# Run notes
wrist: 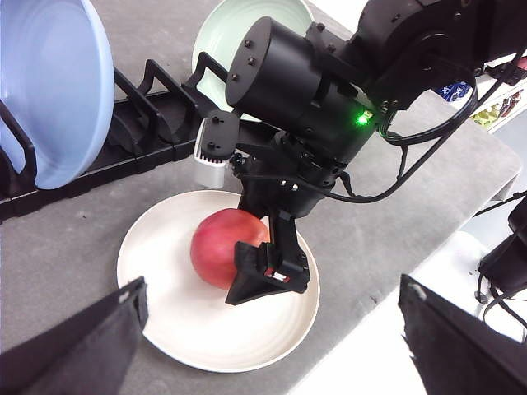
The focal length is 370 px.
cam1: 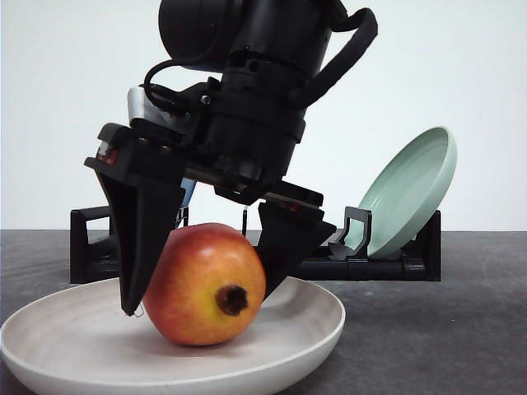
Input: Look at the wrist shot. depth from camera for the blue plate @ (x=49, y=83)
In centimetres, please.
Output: 39.3 centimetres.
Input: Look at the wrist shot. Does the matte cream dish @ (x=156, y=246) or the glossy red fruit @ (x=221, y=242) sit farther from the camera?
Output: The matte cream dish.
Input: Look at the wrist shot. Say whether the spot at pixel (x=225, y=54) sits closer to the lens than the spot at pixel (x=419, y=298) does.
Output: No.
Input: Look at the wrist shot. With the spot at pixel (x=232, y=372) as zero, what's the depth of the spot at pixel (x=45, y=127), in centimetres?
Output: 8.7 centimetres.
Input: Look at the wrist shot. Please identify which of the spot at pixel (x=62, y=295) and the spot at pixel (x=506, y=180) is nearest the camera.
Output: The spot at pixel (x=62, y=295).
